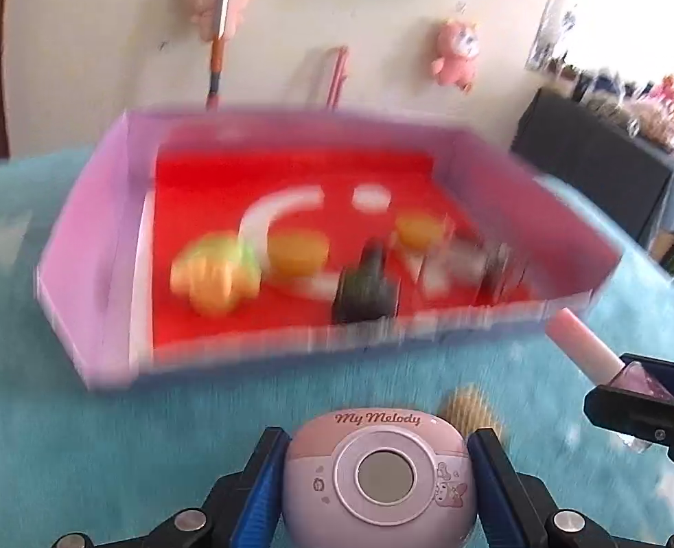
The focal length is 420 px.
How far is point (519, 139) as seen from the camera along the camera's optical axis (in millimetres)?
1490

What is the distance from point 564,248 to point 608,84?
152.8 centimetres

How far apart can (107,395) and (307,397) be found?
9.5 cm

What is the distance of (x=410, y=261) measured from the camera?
294 mm

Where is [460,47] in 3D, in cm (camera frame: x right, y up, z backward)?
(35.8, 71.5, -114.4)

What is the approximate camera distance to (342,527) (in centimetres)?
8.3

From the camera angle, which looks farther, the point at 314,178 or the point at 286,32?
the point at 286,32

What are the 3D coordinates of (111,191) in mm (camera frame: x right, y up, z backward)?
(-153, 59, -256)

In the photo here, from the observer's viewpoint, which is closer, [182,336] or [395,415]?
[395,415]

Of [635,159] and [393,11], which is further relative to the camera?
[393,11]

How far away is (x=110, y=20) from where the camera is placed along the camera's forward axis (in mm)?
924

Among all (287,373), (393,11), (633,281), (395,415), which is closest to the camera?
(395,415)

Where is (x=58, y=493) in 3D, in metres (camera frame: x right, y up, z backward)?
(-0.118, -0.084, -0.129)

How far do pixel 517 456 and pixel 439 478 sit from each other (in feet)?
0.380

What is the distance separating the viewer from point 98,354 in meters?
0.181

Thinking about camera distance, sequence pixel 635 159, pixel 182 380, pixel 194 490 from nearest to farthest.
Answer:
pixel 194 490 → pixel 182 380 → pixel 635 159

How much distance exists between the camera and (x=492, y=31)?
1.218 m

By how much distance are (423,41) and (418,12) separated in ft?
0.344

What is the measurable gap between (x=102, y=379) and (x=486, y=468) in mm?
147

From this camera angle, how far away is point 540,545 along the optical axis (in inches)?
2.31

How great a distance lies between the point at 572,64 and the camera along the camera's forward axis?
129.9 cm

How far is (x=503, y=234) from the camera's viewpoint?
0.345 meters

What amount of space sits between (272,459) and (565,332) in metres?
0.125
